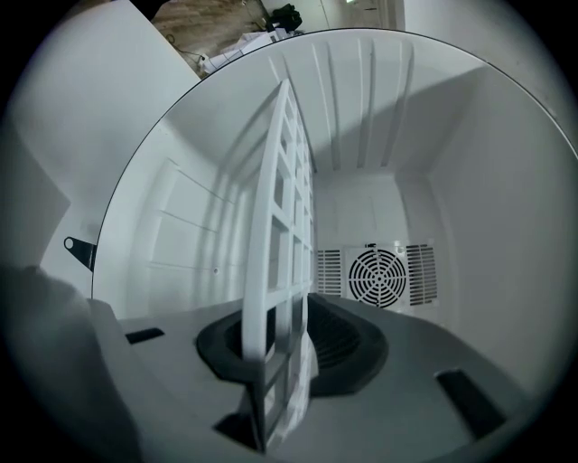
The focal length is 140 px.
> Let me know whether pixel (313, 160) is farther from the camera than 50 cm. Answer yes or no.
no
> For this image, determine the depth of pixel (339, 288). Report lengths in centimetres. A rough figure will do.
about 17 cm
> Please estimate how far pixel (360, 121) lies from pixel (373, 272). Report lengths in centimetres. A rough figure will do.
about 19 cm
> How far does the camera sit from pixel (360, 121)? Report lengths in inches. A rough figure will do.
about 5 in
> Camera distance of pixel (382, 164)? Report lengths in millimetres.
about 181 mm
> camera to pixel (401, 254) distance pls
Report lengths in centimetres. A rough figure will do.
about 16 cm
